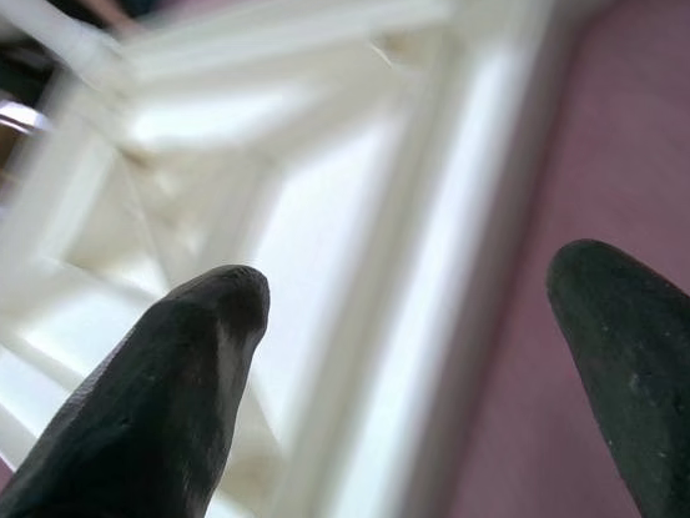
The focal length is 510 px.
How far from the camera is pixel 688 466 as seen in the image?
6.1 centimetres

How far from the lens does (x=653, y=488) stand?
0.068 metres

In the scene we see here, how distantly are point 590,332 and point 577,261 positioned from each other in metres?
0.013

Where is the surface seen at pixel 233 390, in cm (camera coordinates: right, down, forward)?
(-1.8, 2.2, 8.6)

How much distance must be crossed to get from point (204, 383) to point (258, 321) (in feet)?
0.087

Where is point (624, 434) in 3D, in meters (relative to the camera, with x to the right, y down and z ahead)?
(0.042, 0.026, 0.074)

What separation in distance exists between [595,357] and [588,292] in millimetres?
11

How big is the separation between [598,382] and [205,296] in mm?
64

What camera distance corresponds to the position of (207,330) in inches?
2.85

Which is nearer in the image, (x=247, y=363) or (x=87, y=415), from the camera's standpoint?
(x=87, y=415)

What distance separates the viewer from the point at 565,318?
9.2 centimetres

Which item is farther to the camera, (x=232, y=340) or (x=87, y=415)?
(x=232, y=340)

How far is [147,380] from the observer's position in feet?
0.205

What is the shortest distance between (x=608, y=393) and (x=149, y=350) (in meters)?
0.068

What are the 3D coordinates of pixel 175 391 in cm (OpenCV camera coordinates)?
(-2.1, 1.6, 6.4)

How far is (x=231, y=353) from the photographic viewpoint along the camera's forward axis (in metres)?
0.082

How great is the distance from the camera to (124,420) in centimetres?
5.9

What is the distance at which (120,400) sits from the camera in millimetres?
60

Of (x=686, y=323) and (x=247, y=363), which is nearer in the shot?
(x=686, y=323)

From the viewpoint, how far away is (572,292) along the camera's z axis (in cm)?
8.8
